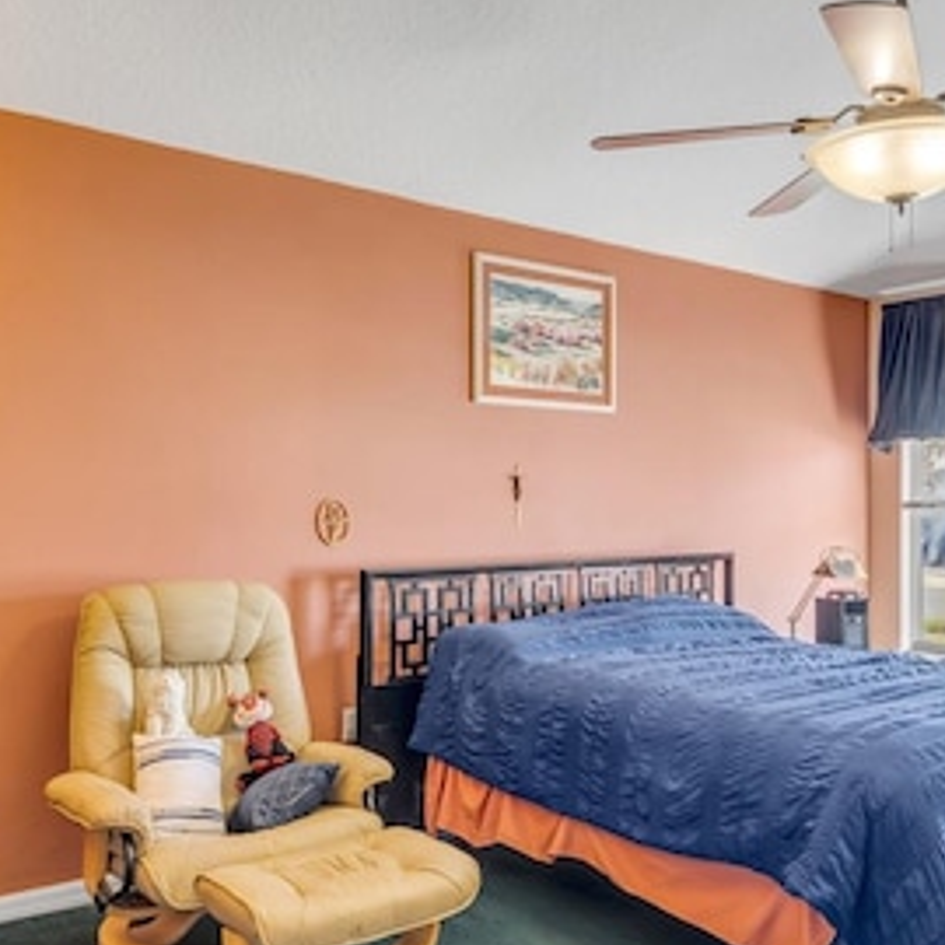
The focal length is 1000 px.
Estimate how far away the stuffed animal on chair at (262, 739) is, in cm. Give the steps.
Edge pixels: (234, 696), (268, 773)
Real size ≈ 26.6 cm
Size in the image = sqrt((268 - 234)^2 + (773 - 696)^2) = 84 px
Distance from the camera = focal length * real size / size in the image = 1000 * 26.6 / 84 = 316.7 cm
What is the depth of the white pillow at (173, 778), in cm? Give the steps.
Edge pixels: (179, 735), (178, 832)
Real size ≈ 28.3 cm
Size in the image = sqrt((179 - 178)^2 + (832 - 735)^2) = 97 px
Distance from the camera = focal length * real size / size in the image = 1000 * 28.3 / 97 = 291.8 cm
